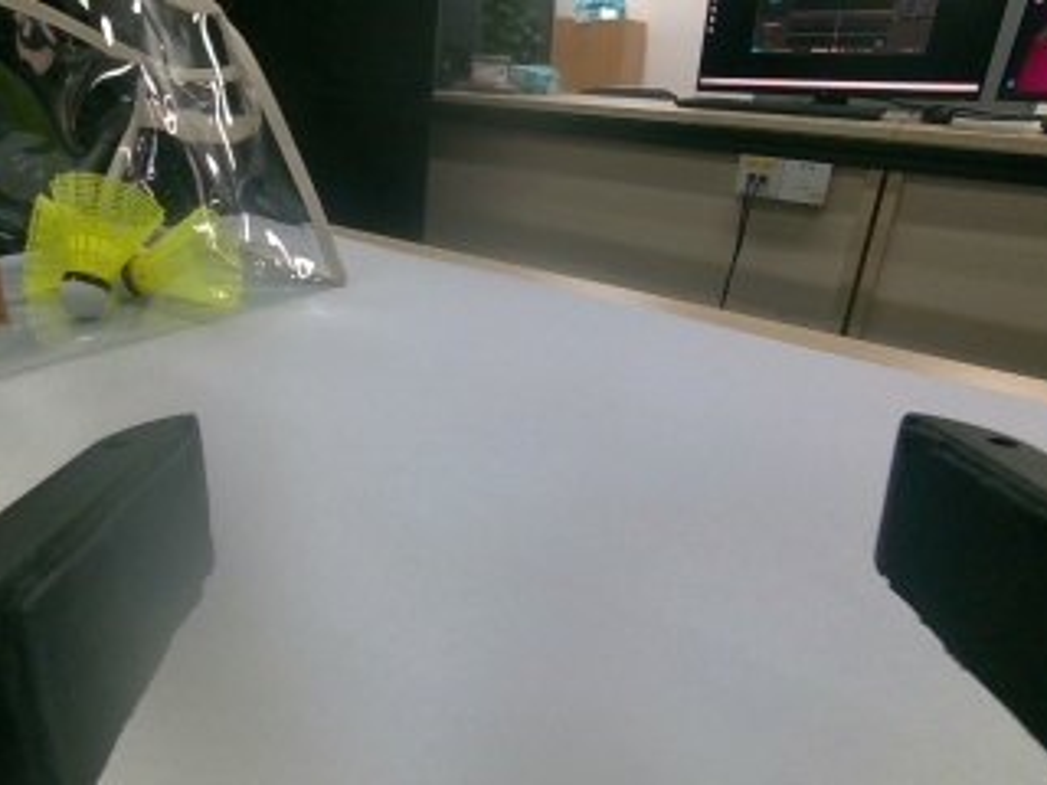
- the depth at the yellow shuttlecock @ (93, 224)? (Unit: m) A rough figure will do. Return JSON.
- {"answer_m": 0.42}
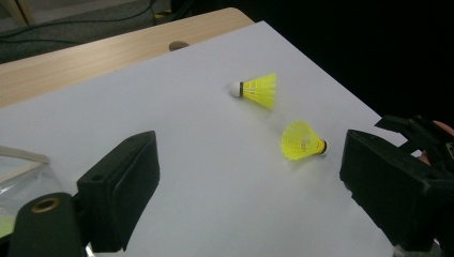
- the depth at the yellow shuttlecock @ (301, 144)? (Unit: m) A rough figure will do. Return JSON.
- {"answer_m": 0.39}
